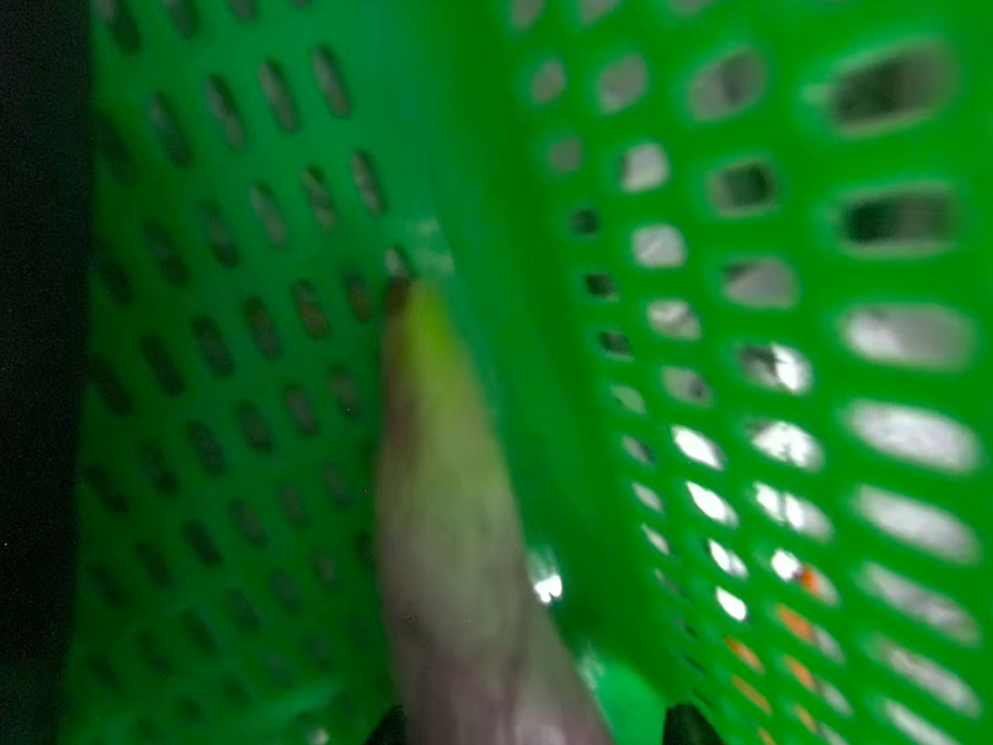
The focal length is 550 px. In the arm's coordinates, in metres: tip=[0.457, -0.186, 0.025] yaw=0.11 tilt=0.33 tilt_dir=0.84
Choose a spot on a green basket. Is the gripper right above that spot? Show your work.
Green basket: pixel (247, 216)
Where the gripper would land: (541, 743)
Gap right in the picture: about -0.037 m
Gap up in the picture: about 0.080 m
Picture right, in the arm's axes = (cos(yaw), sin(yaw)) = (cos(0.11), sin(0.11)) = (0.994, 0.110)
Picture up, in the arm's axes = (-sin(yaw), cos(yaw)) = (-0.110, 0.994)
Move = gap right * picture right + gap up * picture up = -0.037 * (0.994, 0.110) + 0.080 * (-0.110, 0.994) = (-0.046, 0.075) m
New position = tip + move = (0.457, -0.186) + (-0.046, 0.075) = (0.411, -0.111) m
Length of the move = sqrt((-0.046)^2 + 0.075^2) = 0.088 m
Lined up (within 0.02 m)? 0.088 >= 0.02, so no
